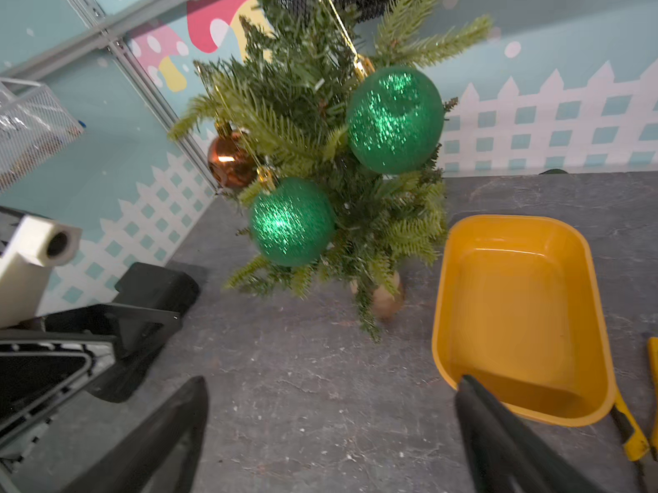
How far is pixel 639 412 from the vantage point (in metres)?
0.292

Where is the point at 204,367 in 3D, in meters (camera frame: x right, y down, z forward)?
(-0.220, 0.198, 0.504)

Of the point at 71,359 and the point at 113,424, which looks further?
the point at 113,424

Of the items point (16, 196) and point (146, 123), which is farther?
point (146, 123)

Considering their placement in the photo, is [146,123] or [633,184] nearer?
[633,184]

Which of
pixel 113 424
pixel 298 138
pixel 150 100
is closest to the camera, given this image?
pixel 298 138

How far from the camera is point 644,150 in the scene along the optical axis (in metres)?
0.462

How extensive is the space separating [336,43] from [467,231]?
1.124ft

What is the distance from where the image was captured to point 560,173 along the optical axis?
511 mm

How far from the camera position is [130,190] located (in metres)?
0.717

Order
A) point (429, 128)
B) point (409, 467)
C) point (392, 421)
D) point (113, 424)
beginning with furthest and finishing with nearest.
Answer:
point (113, 424), point (392, 421), point (409, 467), point (429, 128)

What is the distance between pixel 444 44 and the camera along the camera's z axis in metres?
0.175

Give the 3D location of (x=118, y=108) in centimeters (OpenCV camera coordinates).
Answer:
(-51.0, -31.1, 67.9)

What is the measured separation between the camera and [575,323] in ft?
1.107

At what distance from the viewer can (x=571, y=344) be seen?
1.104 feet

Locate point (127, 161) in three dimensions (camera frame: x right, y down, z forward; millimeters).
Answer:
(-504, -200, 707)

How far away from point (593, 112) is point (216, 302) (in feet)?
2.476

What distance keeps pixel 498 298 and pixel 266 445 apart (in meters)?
0.381

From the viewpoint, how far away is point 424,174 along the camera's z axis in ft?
0.704

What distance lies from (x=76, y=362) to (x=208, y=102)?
18.9cm

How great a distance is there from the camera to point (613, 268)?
37.8cm

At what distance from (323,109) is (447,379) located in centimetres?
28.8

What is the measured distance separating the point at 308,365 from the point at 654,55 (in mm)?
649
